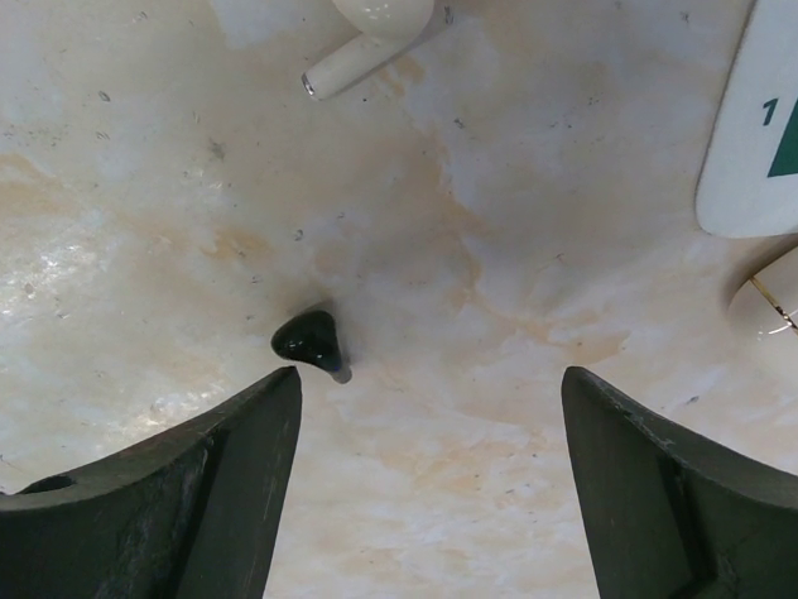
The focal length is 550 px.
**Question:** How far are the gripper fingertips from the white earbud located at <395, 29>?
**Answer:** 3 inches

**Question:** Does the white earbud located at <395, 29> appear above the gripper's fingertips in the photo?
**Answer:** yes

